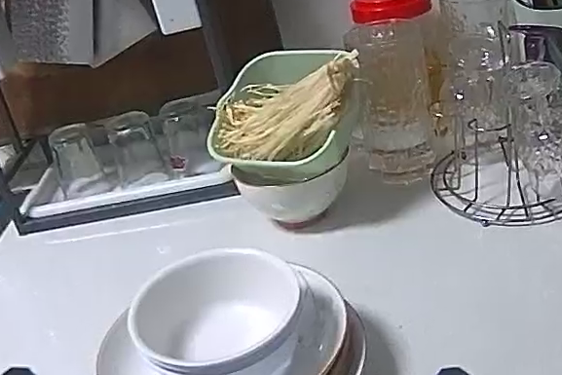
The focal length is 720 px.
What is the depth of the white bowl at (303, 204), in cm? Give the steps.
Physical size: about 9.2 cm
Edges: (245, 200), (343, 188)
Apparent size = sqrt((343 - 245)^2 + (200 - 188)^2) = 99 px
Depth = focal length * physical size / apparent size = 720 * 9.2 / 99 = 66.9 cm
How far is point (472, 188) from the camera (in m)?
0.684
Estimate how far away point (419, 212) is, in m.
0.674
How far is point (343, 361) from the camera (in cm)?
47.2
